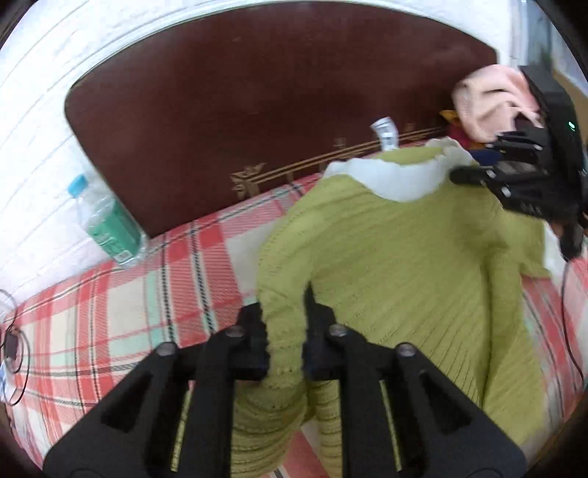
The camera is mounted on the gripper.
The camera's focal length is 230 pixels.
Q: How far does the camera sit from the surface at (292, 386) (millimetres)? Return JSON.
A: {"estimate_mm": 73}
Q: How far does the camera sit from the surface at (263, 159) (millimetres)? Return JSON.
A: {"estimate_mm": 279}
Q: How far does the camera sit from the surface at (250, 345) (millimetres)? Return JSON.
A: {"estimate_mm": 76}
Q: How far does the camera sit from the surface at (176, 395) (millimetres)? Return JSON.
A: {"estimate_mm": 55}
